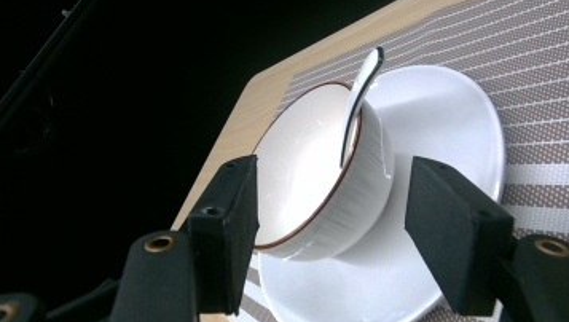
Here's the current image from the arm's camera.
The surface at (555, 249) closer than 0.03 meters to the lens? no
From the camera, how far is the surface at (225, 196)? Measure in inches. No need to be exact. 3 inches
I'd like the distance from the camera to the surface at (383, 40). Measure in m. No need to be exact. 0.34 meters
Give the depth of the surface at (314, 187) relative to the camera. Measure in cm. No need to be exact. 25 centimeters
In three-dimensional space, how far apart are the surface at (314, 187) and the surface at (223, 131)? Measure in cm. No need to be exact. 39 centimeters
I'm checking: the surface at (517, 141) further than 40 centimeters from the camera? no
